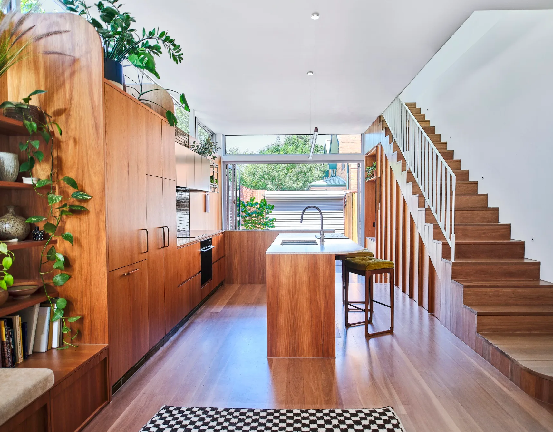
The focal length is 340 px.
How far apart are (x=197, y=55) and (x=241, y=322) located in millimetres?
2922

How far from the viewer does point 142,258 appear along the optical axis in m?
2.75

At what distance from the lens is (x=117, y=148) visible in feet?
7.76

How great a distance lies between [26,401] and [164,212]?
188cm

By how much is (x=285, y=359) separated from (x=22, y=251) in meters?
2.06

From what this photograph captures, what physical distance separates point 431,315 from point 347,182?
13.7 feet

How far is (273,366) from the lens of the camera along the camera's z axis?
9.02ft

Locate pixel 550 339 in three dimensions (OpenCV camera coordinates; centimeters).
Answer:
(223, 100, 273)

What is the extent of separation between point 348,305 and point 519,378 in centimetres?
211

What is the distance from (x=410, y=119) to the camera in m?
4.66

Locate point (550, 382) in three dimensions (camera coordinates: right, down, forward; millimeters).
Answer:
(1730, 1049, 2131)

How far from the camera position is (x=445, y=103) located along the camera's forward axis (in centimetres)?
498

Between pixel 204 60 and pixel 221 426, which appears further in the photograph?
pixel 204 60

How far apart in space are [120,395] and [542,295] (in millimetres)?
3616

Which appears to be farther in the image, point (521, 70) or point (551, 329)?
point (521, 70)

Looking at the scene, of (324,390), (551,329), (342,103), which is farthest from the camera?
(342,103)

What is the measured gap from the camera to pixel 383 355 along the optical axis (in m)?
2.91

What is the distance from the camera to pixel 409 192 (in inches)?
180

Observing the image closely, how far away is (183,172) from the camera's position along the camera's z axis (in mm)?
4314

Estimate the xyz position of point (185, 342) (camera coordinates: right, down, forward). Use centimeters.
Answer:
(-85, 119, 328)

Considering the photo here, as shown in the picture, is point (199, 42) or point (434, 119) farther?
point (434, 119)

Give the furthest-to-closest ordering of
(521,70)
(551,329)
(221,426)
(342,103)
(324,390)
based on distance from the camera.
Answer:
(342,103) > (521,70) > (551,329) > (324,390) > (221,426)

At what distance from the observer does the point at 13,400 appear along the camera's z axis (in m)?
1.48
